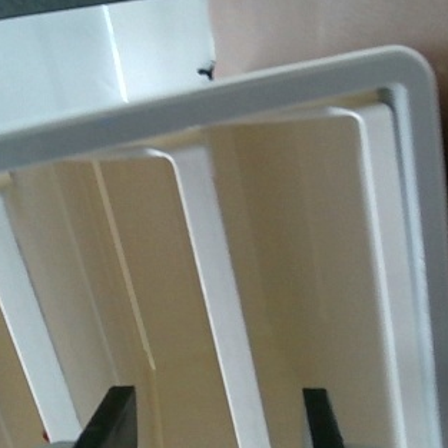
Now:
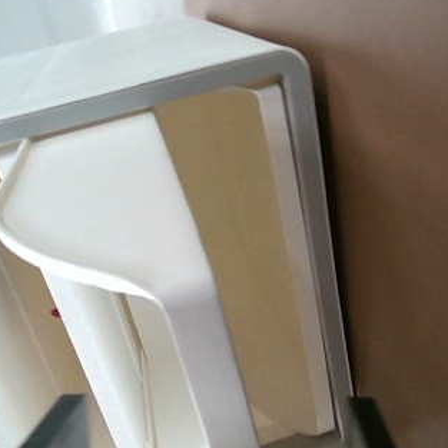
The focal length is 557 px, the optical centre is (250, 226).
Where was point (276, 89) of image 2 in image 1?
[383, 109]
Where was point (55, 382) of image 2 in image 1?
out of view
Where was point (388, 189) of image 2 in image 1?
out of view
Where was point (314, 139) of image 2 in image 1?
[434, 184]
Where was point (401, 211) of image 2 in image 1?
out of view
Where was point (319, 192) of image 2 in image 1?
[439, 262]
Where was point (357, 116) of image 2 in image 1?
out of view
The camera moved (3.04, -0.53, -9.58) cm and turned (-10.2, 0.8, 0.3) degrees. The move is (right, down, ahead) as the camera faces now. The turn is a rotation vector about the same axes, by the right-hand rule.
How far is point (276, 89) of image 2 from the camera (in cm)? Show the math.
Match in image 1: (383, 109)
Lens distortion: small
Corrected for the turn = (383, 109) rotated by (10.2, -0.8, -0.3) degrees = (381, 0)
Shift in x = 381 - 276 = 105 px
Pixels from centre = 381 - 250 = 131 px
Depth = (focal length * move right - pixels from centre * move ahead) / shift = (557 * 3.04 - 131 * (-9.58)) / 105 = (1693.28 - (-1254.98)) / 105 = 2948.26 / 105 = 28.1 cm
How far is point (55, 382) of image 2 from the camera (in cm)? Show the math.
Match in image 1: out of view, so can't triangulate
Depth by eye ≈ 44.1 cm
